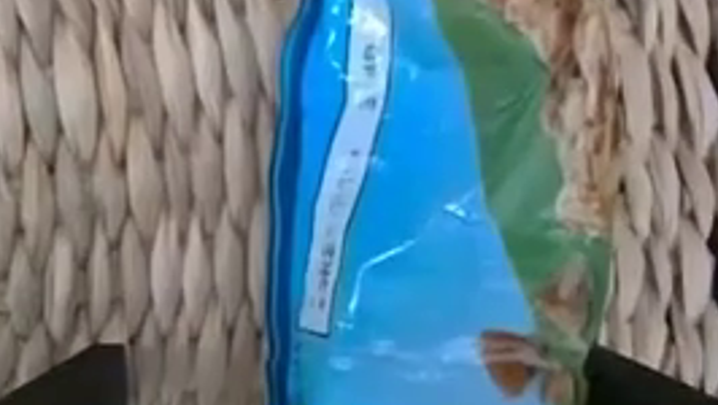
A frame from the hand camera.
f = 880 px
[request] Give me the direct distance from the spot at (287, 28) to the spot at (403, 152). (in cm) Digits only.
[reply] 3
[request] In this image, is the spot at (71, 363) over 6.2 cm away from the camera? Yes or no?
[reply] Yes
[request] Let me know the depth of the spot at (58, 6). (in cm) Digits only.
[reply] 10
